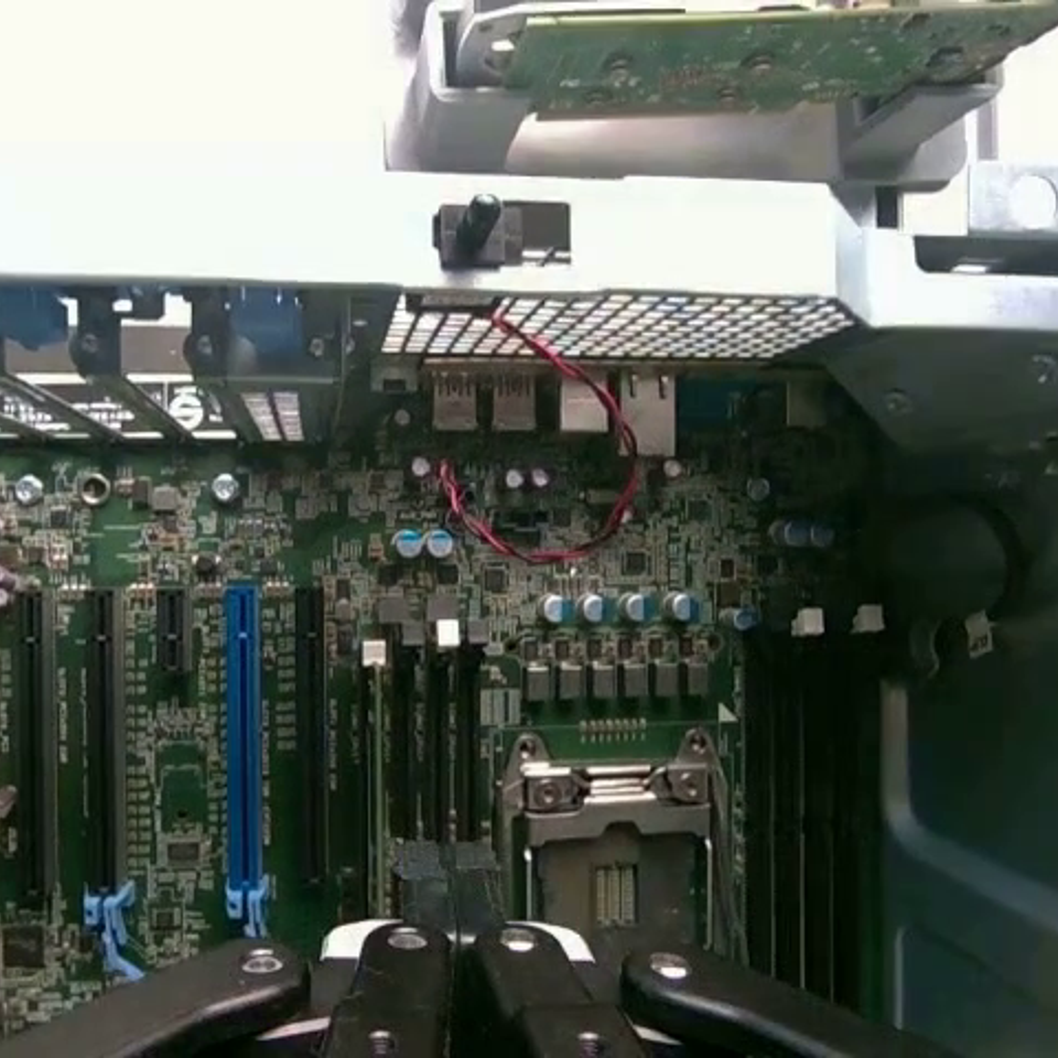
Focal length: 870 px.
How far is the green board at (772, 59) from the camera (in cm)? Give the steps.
Actual span ≈ 14.9 cm
Opposite edges: (505, 68), (1009, 52)
Span in pixels = √((1009 − 505)² + (68 − 52)²) = 504 px
Distance from the camera = focal length × actual span ÷ span in pixels = 870 × 14.9 ÷ 504 = 25.7 cm
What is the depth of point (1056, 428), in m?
0.194
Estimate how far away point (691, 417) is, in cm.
28.2
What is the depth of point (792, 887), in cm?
28.5
